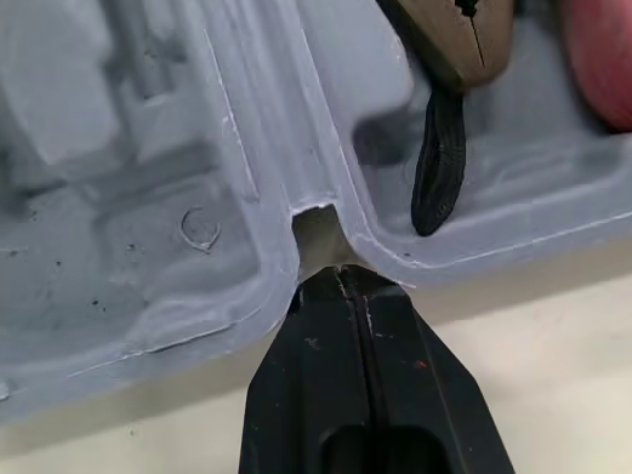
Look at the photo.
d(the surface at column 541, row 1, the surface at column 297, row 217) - 3 inches
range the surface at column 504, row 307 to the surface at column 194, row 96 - 3 inches
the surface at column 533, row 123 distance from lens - 4 inches
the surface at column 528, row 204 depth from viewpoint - 4 inches
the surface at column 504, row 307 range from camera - 4 inches
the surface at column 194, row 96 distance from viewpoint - 3 inches
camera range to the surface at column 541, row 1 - 4 inches
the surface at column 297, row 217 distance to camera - 4 inches
